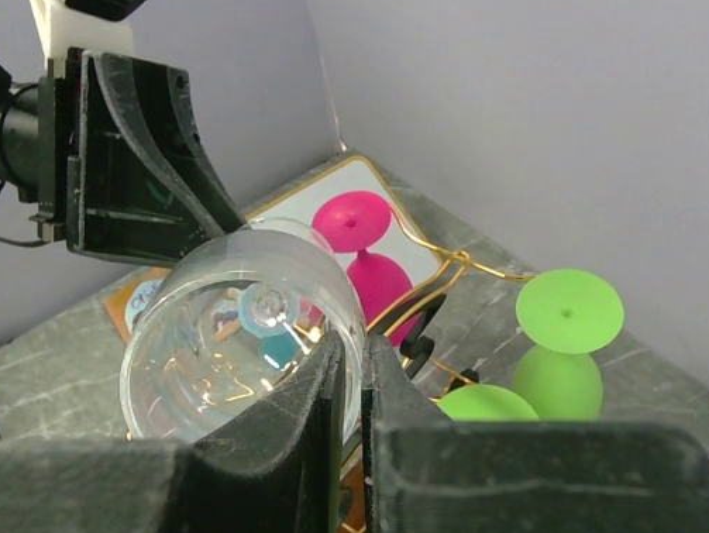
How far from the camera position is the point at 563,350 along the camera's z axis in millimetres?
374

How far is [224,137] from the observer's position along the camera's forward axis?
3.060 feet

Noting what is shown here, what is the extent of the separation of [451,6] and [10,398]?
77.9 centimetres

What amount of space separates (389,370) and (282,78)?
35.46 inches

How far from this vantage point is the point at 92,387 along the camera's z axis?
77.3 centimetres

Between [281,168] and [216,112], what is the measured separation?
6.76 inches

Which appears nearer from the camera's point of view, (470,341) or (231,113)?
(470,341)

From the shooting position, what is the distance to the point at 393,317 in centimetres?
40.5

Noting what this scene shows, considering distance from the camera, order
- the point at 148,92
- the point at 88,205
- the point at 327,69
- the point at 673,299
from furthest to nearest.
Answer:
the point at 327,69
the point at 673,299
the point at 148,92
the point at 88,205

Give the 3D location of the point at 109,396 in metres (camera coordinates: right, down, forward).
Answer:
(-0.330, 0.176, 0.756)

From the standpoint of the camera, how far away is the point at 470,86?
0.69 m

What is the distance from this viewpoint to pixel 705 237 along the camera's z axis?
52.2 cm

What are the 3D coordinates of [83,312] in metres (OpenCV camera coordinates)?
(-0.420, 0.071, 0.875)

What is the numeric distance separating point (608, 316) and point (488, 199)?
0.42 meters

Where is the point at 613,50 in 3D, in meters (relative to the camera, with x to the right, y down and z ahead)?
(0.238, -0.199, 0.498)

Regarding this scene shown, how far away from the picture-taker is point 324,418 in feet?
0.29

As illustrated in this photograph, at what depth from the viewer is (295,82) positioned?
0.96m

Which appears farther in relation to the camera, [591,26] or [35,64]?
[35,64]

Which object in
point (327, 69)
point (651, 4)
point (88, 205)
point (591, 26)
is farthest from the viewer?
point (327, 69)

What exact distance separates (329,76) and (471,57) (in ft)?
1.24

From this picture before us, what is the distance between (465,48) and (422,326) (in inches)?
15.17

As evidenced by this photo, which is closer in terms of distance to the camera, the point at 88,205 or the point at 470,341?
the point at 88,205

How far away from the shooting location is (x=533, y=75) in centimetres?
59.5
